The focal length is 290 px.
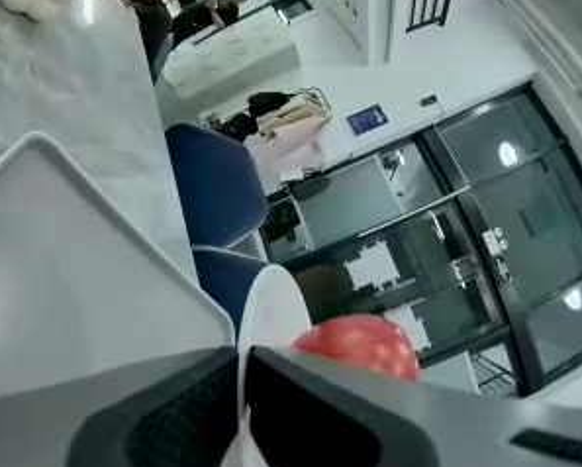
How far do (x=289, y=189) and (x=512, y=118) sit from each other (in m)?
3.318

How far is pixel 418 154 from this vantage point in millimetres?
3728

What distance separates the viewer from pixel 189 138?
81.8cm

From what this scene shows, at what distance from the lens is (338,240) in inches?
147.68

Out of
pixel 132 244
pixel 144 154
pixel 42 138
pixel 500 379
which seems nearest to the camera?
pixel 42 138

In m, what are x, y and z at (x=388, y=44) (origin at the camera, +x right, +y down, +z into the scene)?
(1.305, -2.342, 3.309)

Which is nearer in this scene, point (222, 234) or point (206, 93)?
point (222, 234)

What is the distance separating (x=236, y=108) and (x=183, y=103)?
747 mm

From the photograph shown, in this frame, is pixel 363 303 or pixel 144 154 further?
pixel 363 303

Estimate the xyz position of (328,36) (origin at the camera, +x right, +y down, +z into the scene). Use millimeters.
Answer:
(619, -2833, 3815)

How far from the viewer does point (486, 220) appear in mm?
3435

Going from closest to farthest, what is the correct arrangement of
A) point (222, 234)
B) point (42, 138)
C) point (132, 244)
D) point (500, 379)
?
point (42, 138) < point (132, 244) < point (222, 234) < point (500, 379)

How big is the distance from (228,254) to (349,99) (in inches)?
139.95

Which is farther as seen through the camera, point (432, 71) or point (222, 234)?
point (432, 71)

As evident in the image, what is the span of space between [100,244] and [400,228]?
3711 mm

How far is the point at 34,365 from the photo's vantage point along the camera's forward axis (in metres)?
0.155

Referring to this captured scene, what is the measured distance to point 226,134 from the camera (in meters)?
3.171

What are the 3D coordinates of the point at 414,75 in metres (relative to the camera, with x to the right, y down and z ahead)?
(1.670, -2.018, 3.521)

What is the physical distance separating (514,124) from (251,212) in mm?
4441

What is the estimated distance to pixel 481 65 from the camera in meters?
3.376

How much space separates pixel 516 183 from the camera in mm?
3459

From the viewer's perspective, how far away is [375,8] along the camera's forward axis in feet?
9.032

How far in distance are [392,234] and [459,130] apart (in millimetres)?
1696
